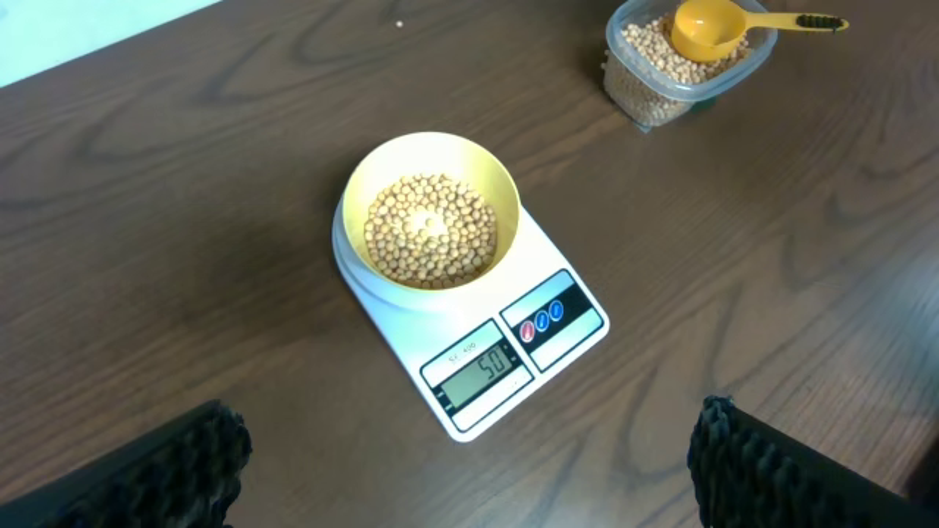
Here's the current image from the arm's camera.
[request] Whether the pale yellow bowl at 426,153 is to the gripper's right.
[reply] no
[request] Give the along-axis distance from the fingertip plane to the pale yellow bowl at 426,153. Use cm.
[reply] approx. 28.1 cm
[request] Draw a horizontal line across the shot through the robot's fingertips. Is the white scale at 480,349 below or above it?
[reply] above
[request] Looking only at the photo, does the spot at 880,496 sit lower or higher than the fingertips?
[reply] lower
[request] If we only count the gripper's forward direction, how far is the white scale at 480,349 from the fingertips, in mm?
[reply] approx. 217 mm
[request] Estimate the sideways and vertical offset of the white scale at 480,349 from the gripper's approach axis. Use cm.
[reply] right: 0.5 cm, down: 13.9 cm
